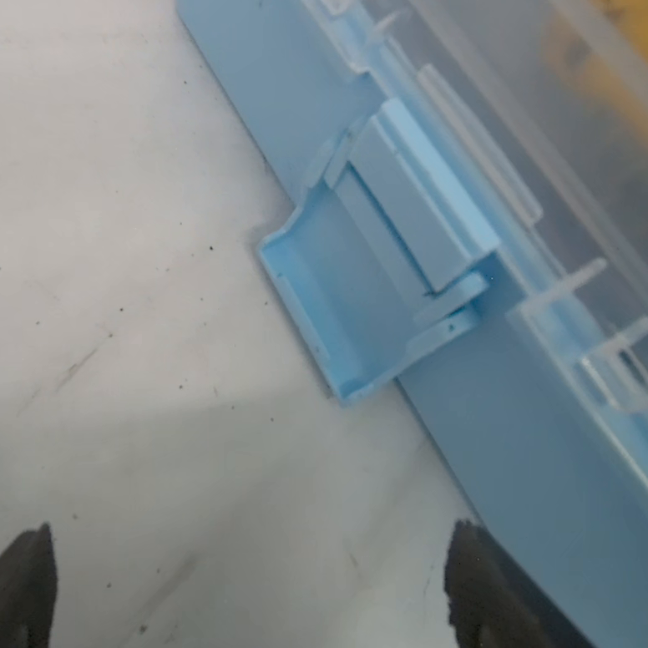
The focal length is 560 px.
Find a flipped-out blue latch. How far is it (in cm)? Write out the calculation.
Location: (382, 248)
Opposite edges: (312, 167), (439, 346)
Apparent size = √((439 − 312)² + (346 − 167)²) = 219 px
Real size ≈ 4.8 cm
Distance from the camera = focal length × real size ÷ apparent size = 560 × 4.8 ÷ 219 = 12.3 cm
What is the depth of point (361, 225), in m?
0.127
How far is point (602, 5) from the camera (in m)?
0.088
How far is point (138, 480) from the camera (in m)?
0.136
